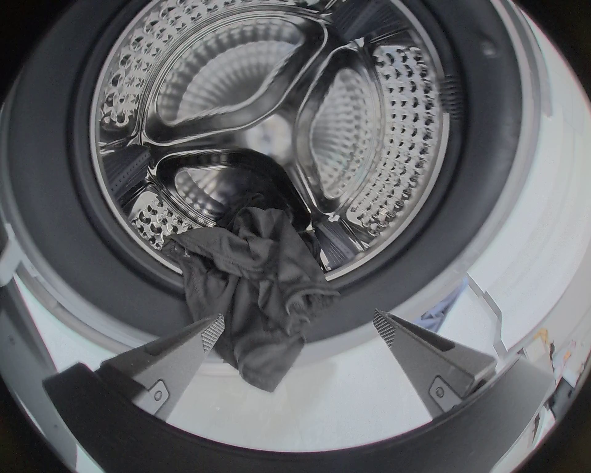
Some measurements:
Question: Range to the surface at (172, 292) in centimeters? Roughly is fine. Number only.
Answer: 12

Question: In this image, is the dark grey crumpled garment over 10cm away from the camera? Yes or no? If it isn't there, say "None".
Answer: yes

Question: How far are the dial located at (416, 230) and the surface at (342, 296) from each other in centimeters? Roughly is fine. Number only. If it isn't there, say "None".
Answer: None

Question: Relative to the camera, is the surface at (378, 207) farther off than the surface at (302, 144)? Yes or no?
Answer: yes

